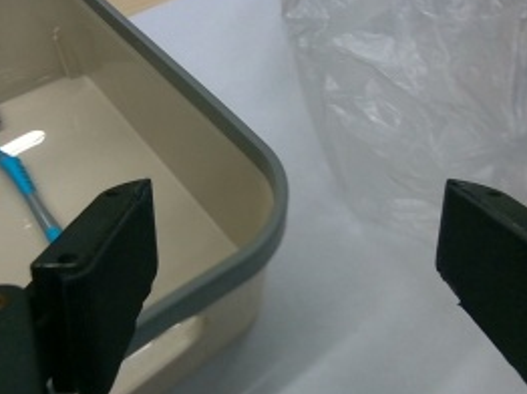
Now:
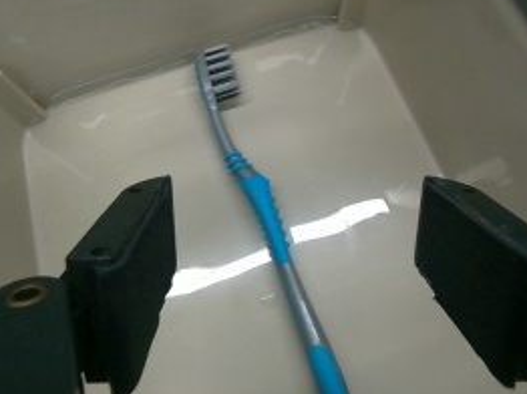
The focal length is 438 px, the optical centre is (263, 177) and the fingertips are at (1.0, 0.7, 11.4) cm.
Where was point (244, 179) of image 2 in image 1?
[2, 162]
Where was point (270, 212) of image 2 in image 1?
[20, 173]
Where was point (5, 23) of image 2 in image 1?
out of view
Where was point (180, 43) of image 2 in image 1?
out of view
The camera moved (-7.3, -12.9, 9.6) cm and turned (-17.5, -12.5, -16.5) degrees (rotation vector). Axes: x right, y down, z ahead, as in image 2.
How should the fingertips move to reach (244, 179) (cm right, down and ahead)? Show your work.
In image 1: (2, 162)
Lens distortion: small
With the camera's turn undone = (2, 162) rotated by (17.5, 12.5, 16.5) degrees = (136, -29)
Disparity in y = -29 - 179 = -208 px
Pixels from centre = -29 - 177 = -206 px
Depth = (focal length * move down - pixels from centre * move ahead) / disparity = (438 * (-12.9) - (-206) * 9.6) / (-208) = (-5650.2 - (-1977.6)) / (-208) = -3672.6 / (-208) = 17.7 cm
Right of the camera = (x - centre x) * depth / focal length = (244 - 263) * 17.7 / 438 = -0.8 cm
Down from the camera = (y - centre y) * depth / focal length = (179 - 177) * 17.7 / 438 = 0.1 cm
From the fingertips = (right, down, depth) - fingertips = (-0.8, 0.1, 17.7) - (1.0, 0.7, 11.4) = (-1.8, -0.6, 6.3) cm
Between the fingers? no
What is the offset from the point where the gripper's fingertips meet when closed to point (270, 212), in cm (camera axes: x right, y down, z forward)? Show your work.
In image 1: (20, 173)
Lens distortion: small
With the camera's turn undone = (20, 173) rotated by (17.5, 12.5, 16.5) degrees = (150, -13)
Disparity in y = -13 - 212 = -225 px
Pixels from centre = -13 - 177 = -190 px
Depth = (focal length * move down - pixels from centre * move ahead) / disparity = (438 * (-12.9) - (-190) * 9.6) / (-225) = (-5650.2 - (-1824)) / (-225) = -3826.2 / (-225) = 17.0 cm
Right of the camera = (x - centre x) * depth / focal length = (270 - 263) * 17.0 / 438 = 0.3 cm
Down from the camera = (y - centre y) * depth / focal length = (212 - 177) * 17.0 / 438 = 1.4 cm
From the fingertips = (right, down, depth) - fingertips = (0.3, 1.4, 17.0) - (1.0, 0.7, 11.4) = (-0.7, 0.7, 5.6) cm
Between the fingers? no
